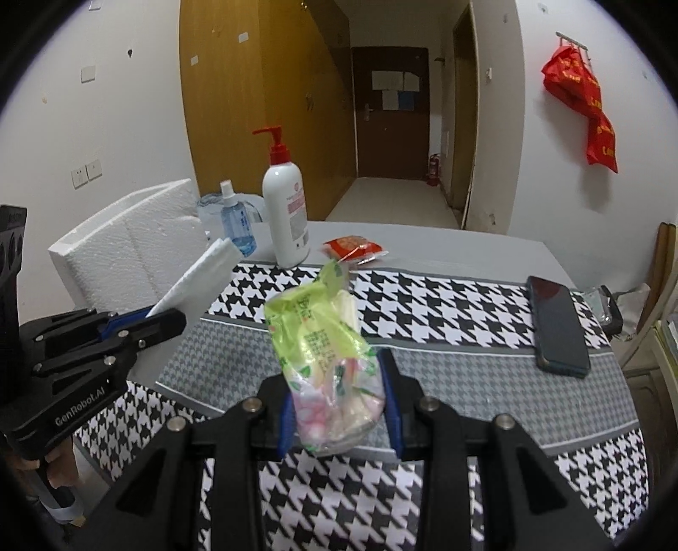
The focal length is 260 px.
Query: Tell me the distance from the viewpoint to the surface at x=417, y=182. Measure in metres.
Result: 3.344 m
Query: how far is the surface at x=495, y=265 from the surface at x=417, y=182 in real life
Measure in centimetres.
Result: 344.0 cm
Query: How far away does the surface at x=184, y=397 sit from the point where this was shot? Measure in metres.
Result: 0.204 m
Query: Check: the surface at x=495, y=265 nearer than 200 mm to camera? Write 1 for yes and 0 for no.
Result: 0
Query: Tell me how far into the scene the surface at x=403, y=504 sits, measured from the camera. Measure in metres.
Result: 0.129 m
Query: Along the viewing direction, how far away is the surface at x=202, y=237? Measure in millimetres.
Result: 284 mm
